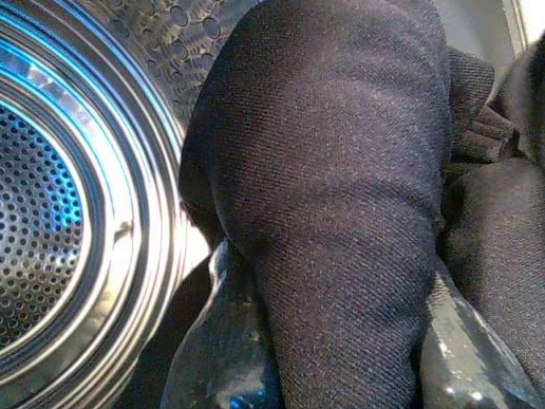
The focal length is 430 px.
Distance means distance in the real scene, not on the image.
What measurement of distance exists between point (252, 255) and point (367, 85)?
3.6 cm

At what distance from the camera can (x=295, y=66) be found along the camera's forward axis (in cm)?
7.8

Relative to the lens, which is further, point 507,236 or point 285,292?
point 507,236

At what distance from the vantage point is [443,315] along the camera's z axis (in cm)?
6.3

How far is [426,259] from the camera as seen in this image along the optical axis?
0.212ft

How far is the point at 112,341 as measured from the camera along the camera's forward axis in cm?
51.2

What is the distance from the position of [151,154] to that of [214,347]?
520 millimetres

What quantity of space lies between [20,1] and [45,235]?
0.847ft

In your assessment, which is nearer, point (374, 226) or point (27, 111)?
point (374, 226)

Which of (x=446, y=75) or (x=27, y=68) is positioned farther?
(x=27, y=68)

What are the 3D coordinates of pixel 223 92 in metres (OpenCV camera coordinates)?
(-0.010, -0.022, 0.085)

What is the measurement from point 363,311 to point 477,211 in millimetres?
53

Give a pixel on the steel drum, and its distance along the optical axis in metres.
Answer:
(12,198), 0.517 metres

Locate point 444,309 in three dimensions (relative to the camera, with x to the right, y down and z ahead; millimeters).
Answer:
(26, 16, 64)

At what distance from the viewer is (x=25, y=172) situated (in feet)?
1.72

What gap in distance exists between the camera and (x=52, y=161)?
1.751 ft

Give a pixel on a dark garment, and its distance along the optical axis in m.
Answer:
(329, 177), 0.064 m

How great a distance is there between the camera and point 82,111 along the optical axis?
20.87 inches

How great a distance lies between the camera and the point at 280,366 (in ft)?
0.20
